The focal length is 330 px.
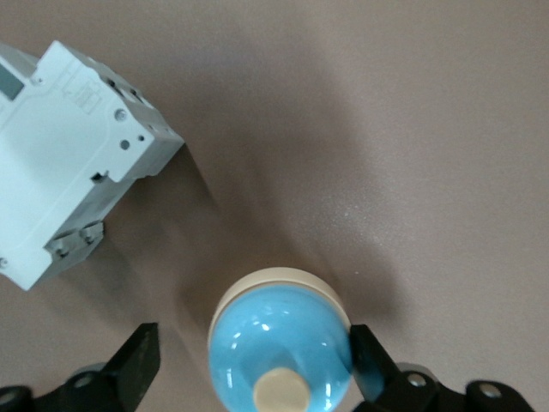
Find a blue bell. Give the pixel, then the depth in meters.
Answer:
(279, 343), 0.118 meters

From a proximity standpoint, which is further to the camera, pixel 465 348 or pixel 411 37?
pixel 465 348

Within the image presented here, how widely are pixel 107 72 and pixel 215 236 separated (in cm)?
7.6

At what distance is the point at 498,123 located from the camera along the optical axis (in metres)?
0.137

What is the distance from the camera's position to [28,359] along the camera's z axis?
0.516ft

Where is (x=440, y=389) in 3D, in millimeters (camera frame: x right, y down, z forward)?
(52, 58, 104)

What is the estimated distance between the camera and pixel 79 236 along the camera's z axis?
0.421 feet

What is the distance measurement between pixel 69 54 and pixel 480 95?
0.501 ft

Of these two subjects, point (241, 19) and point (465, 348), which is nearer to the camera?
point (241, 19)

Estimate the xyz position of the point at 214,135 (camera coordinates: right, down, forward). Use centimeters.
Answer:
(-2.6, -3.0, 14.0)

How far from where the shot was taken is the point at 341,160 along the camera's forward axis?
0.462ft

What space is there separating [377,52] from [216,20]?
2.60 inches

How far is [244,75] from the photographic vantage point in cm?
13.6

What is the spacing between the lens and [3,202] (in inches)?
4.36

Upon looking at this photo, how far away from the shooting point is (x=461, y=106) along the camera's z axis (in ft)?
0.448

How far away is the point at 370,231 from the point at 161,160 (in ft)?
0.303

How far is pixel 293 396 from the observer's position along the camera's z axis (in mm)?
113
